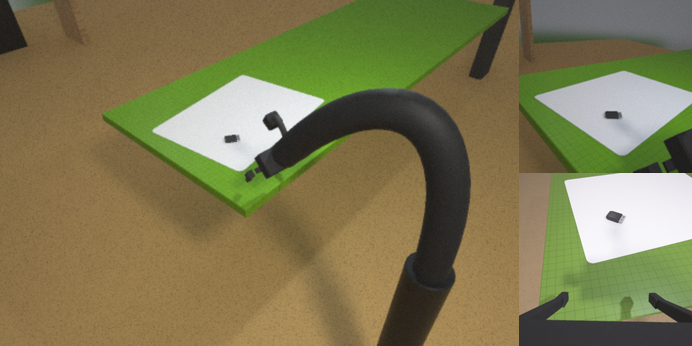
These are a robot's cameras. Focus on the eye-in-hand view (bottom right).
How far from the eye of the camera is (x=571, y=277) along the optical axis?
0.657 ft

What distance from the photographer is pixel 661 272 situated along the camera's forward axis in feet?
0.72

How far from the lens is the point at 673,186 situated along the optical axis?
39.0 centimetres

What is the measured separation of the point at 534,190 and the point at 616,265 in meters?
1.94

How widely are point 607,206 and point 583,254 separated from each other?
0.563ft

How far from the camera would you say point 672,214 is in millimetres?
312

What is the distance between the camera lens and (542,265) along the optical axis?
3.088ft

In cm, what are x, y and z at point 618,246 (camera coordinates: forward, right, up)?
(24.4, 2.8, 2.8)

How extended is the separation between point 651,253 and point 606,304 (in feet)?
0.45

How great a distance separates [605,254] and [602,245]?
2.4 cm

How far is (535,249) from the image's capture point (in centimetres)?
102.2

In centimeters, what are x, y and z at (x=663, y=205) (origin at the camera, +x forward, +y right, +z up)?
(33.2, 16.2, 15.3)

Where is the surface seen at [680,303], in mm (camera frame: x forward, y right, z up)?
(192, 121, -72)

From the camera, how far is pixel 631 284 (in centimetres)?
20.3

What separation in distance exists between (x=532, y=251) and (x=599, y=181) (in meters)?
0.93

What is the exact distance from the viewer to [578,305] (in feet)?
0.58

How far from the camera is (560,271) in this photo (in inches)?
8.07

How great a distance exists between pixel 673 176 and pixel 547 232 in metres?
0.48
